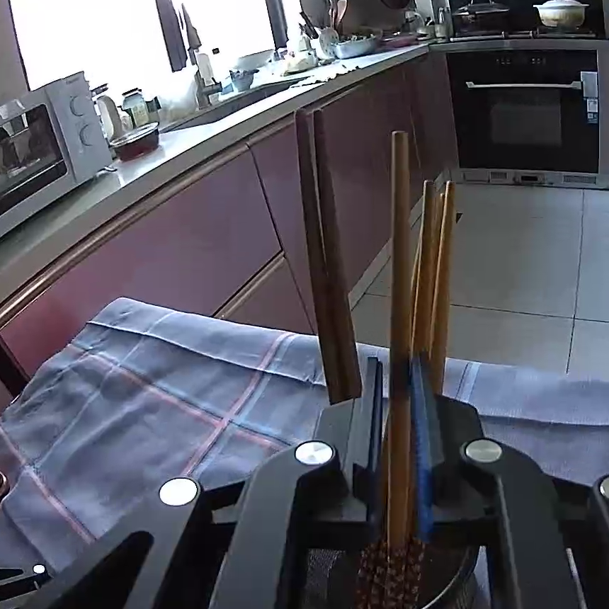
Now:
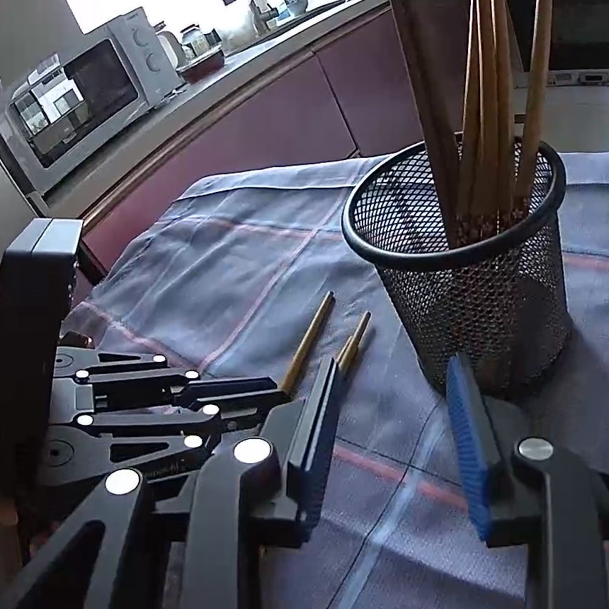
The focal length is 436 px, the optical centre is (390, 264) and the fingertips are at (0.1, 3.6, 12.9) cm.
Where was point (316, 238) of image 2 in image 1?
[227, 432]
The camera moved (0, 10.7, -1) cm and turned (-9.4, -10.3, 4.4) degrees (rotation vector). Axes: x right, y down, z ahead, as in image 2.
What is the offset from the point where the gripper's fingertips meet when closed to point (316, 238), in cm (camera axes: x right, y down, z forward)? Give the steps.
Match in image 1: (227, 432)
Lens distortion: too large to triangulate
Estimated depth ~ 35.5 cm
Right of the camera = (x - centre x) * depth / focal length = (316 - 390) * 35.5 / 436 = -6.0 cm
Down from the camera = (y - centre y) * depth / focal length = (238 - 264) * 35.5 / 436 = -2.1 cm
Offset = (right, down, depth) - fingertips = (-6.0, -2.1, 35.5) - (0.1, 3.6, 12.9) = (-6.1, -5.7, 22.6) cm
Between the fingers? no
